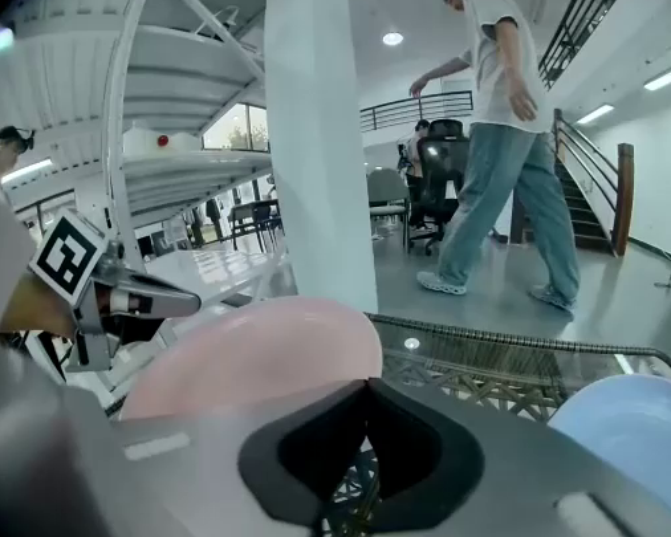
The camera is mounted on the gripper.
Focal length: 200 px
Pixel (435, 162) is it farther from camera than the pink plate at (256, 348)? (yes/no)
Yes
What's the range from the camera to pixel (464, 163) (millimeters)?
1361 millimeters.
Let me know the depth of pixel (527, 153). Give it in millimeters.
Approximately 522 millimeters.
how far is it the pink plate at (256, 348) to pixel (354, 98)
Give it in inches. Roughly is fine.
I'd say 32 inches.
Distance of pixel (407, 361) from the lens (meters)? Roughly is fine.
It's about 0.20 meters away.
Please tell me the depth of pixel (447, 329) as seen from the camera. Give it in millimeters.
It's roughly 208 millimeters from the lens.
